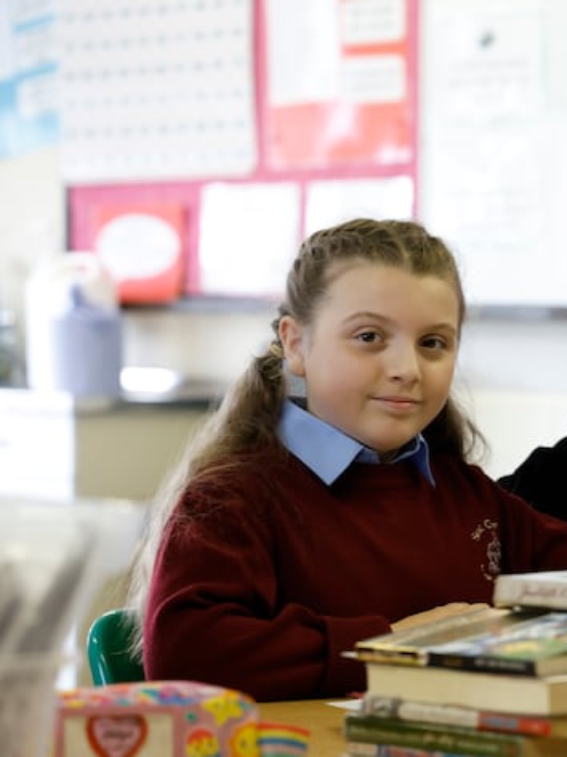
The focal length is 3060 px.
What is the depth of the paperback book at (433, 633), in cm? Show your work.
Endpoints: (348, 658), (518, 613)
Actual size ≈ 13.1 cm
Apparent size = √((518 - 348)² + (658 - 613)²) = 176 px
Depth = focal length × actual size / apparent size = 3060 × 13.1 / 176 = 227.8 cm
